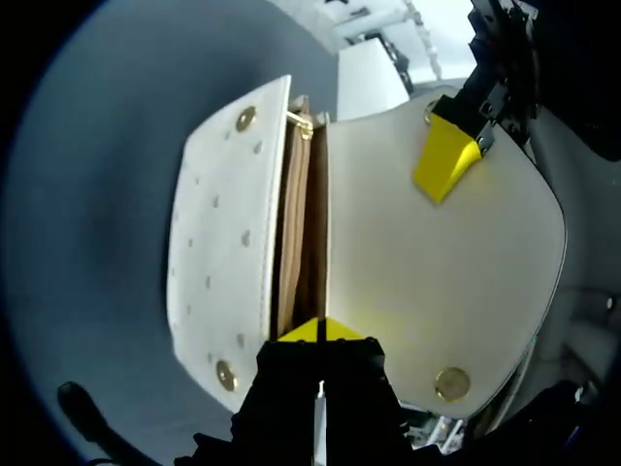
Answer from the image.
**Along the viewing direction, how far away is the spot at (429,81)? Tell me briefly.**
Looks like 79.8 in.

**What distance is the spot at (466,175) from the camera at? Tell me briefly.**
About 3.4 in from the camera.

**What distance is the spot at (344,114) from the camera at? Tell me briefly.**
About 16.3 in from the camera.

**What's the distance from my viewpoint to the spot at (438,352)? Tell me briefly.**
It's 3.5 in away.

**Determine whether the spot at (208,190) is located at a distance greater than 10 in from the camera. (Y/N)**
N

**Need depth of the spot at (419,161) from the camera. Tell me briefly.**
It's about 3.9 in away.

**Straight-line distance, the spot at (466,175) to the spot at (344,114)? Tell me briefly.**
16.6 in

